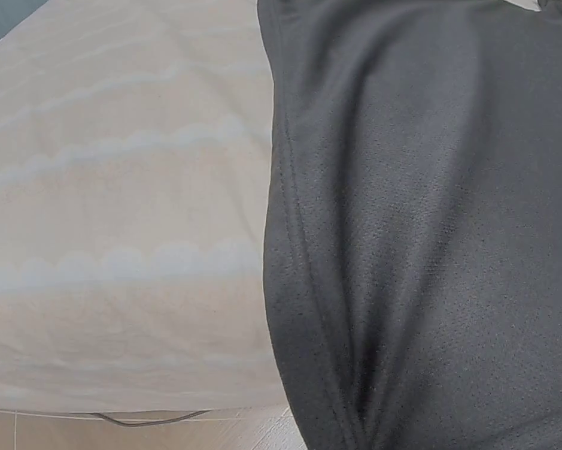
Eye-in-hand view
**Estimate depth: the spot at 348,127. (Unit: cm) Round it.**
Around 17 centimetres.

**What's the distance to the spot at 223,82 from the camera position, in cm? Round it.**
Roughly 21 centimetres.

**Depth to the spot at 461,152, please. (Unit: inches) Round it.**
Somewhere near 6 inches.

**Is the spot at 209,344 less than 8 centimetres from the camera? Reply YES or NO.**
NO

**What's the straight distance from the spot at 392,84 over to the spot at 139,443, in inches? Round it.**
Somewhere around 25 inches.

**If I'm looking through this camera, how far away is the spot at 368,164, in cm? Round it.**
Approximately 16 centimetres.

